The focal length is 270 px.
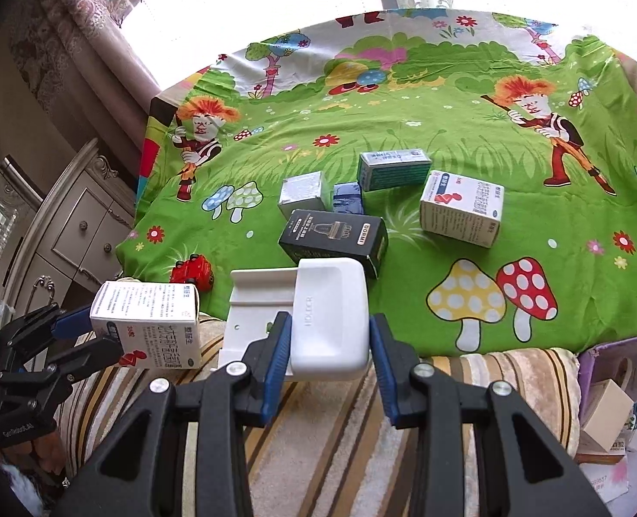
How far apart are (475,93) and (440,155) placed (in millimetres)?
189

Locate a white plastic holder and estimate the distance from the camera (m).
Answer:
(328,314), 0.118 m

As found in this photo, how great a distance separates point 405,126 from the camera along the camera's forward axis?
315 millimetres

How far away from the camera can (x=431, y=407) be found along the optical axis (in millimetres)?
60

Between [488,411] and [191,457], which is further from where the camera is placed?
[191,457]

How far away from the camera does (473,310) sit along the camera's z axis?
0.177m

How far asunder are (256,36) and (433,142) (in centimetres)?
57.0

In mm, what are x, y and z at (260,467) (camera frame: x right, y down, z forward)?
(-30, 102, 98)

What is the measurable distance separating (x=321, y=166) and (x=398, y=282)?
187 mm

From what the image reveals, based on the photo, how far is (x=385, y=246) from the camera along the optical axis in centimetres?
22.0

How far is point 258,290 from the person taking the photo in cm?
15.0

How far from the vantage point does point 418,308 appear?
0.642ft

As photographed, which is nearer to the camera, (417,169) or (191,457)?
(191,457)

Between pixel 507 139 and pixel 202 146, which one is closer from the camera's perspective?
pixel 507 139

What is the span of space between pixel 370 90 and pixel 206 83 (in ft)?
1.157

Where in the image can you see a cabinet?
[68, 236]

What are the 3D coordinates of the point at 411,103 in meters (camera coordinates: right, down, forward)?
(0.143, -0.242, 0.346)

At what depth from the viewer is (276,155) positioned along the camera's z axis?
374 mm

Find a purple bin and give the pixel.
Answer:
(622, 396)

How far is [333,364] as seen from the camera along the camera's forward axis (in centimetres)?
10.5
